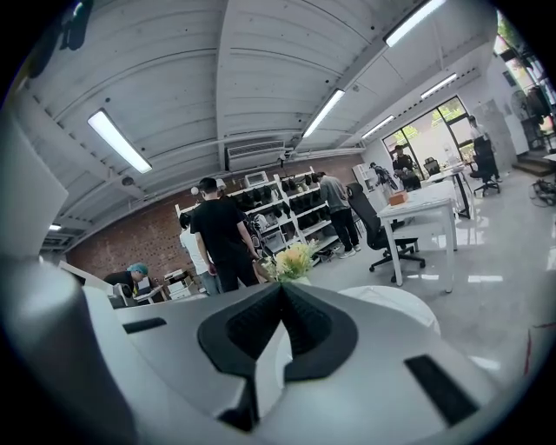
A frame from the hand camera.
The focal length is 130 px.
Q: Is the surface at x=325, y=130 nearer to the camera than the surface at x=223, y=152, or the other way round?
A: The surface at x=223, y=152, it seems.
Q: Range to the surface at x=179, y=280?
A: The surface at x=179, y=280 sits about 2.0 m away.
Q: For the log: distance between the surface at x=179, y=280 and the surface at x=223, y=152?
A: Straight line: 2.7 m.
